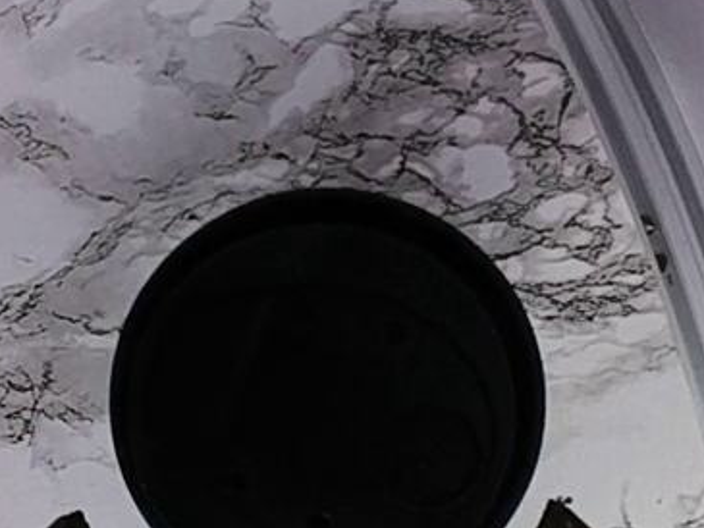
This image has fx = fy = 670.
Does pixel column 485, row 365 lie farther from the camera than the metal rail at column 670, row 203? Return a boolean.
False

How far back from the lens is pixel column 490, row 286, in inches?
4.9in.

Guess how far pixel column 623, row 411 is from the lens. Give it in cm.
23.7cm.

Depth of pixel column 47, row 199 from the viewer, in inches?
9.7in.

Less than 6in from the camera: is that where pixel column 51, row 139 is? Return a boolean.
False

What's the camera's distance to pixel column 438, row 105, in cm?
24.6cm.

